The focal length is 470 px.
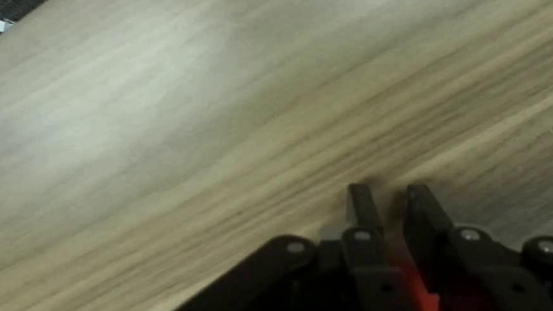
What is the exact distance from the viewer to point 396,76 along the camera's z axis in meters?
0.168

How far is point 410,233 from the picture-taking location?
0.168m

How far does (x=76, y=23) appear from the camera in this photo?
0.584ft

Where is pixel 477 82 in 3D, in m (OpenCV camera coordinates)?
(0.073, -0.026, 0.165)

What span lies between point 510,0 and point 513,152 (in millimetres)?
55

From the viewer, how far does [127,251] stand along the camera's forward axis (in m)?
0.194

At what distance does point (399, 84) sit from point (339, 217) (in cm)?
5.6

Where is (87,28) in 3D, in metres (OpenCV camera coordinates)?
(-0.070, -0.047, 0.178)

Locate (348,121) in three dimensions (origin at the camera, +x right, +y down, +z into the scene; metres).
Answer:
(0.027, -0.013, 0.173)

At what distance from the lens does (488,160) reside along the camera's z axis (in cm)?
17.0

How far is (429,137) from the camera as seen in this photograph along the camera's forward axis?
17.1 centimetres

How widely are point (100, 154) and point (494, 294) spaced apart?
150 mm

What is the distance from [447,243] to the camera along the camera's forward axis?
0.128 metres

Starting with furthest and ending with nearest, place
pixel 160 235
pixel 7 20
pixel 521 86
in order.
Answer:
pixel 7 20, pixel 160 235, pixel 521 86

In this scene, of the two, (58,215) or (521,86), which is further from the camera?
(58,215)

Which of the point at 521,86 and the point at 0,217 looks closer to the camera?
the point at 521,86

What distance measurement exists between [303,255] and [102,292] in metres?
0.119

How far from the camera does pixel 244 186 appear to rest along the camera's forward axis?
183 millimetres

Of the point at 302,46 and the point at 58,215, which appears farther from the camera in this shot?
the point at 58,215

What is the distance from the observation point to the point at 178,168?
0.185 metres

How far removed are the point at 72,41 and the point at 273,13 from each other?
0.076 metres

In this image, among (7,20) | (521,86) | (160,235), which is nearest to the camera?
(521,86)
